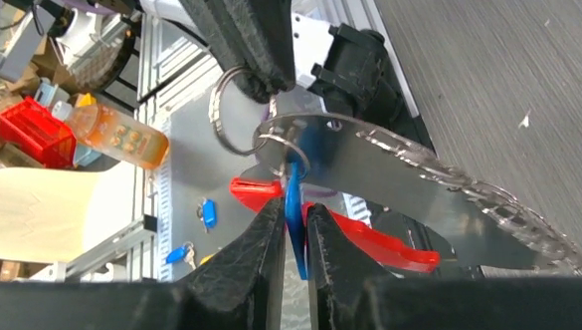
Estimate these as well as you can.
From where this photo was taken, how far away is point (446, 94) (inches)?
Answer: About 20.4 inches.
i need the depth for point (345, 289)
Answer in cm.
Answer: About 7.5 centimetres.
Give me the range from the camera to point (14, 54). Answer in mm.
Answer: About 628 millimetres.
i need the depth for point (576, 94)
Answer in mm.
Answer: About 425 millimetres.
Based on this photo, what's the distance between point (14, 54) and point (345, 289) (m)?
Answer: About 0.712 metres.
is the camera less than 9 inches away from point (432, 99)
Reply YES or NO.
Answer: NO.
